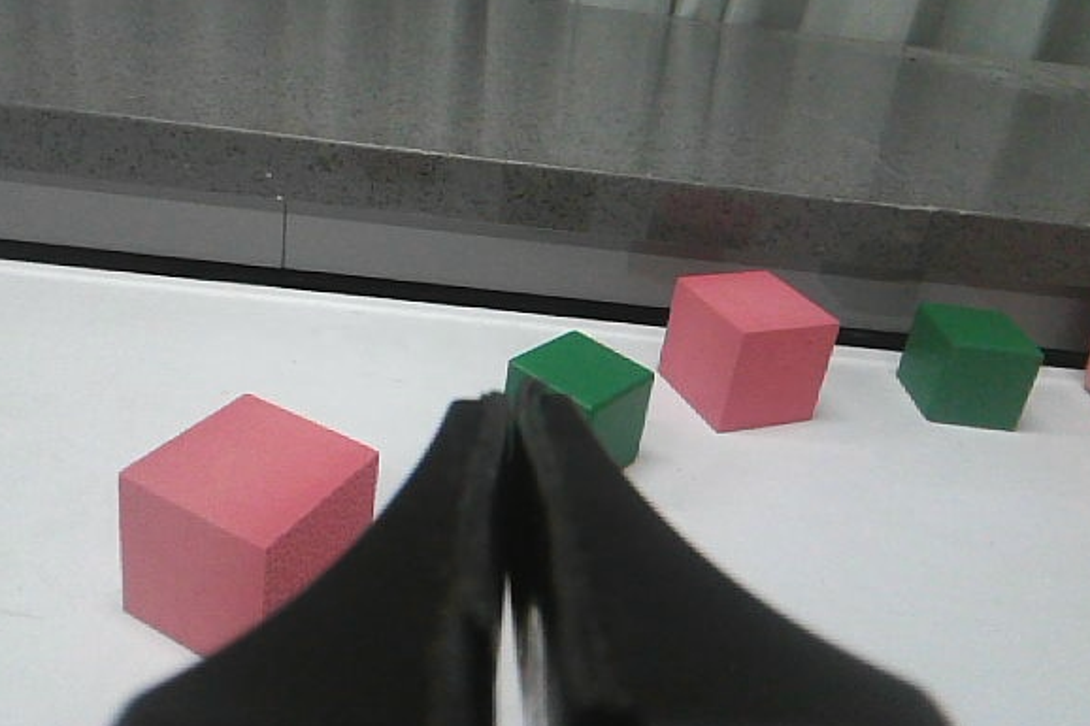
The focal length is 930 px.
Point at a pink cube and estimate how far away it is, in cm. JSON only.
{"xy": [246, 519], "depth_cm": 29.0}
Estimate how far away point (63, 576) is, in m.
0.338
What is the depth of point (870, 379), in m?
0.537
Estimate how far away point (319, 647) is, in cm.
6.0
